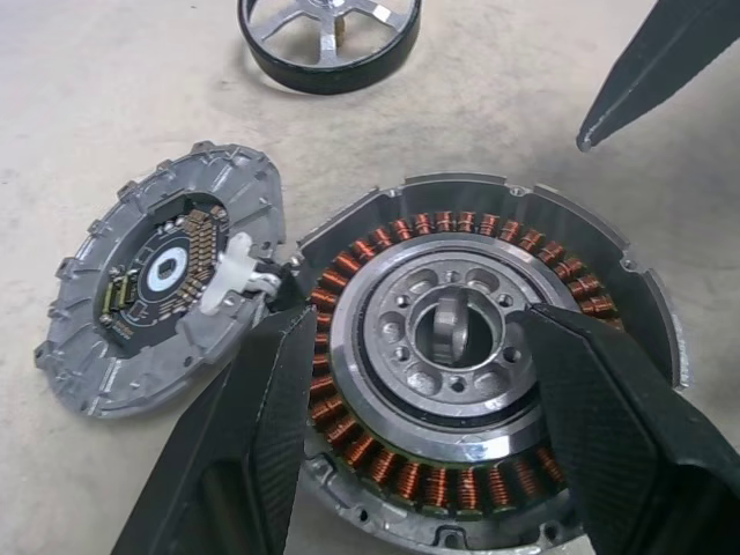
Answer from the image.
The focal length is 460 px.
1. What's the camera's distance to the point at x=142, y=349? Roughly is fine. Write numbers in words.
twelve centimetres
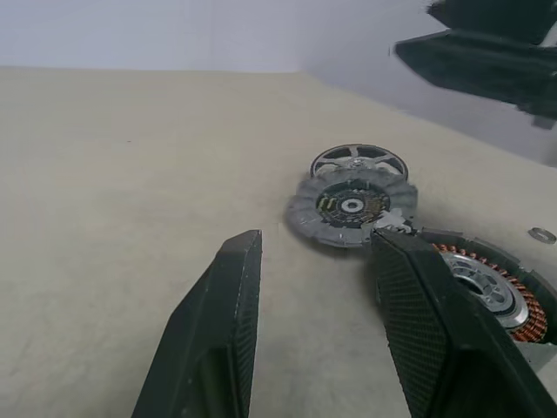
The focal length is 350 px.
2. What's the camera's distance to the point at x=352, y=191? Roughly is fine. Write numbers in words.
twenty-seven centimetres
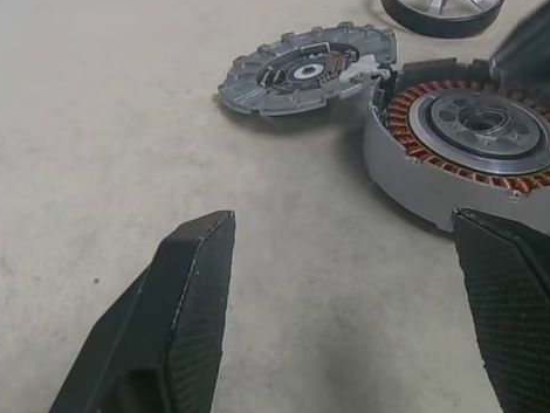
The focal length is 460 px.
3. What's the camera's distance to the point at x=430, y=150? Roughly is fine. Write numbers in words.
seventeen centimetres
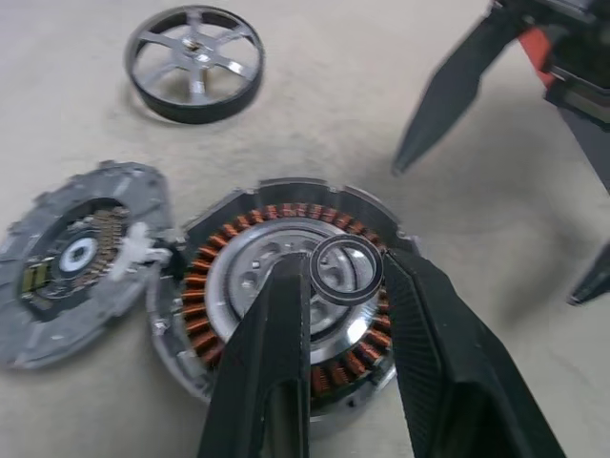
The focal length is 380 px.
4. What's the camera's distance to the point at x=493, y=198? Roughly is fine. Write numbers in words.
nineteen centimetres
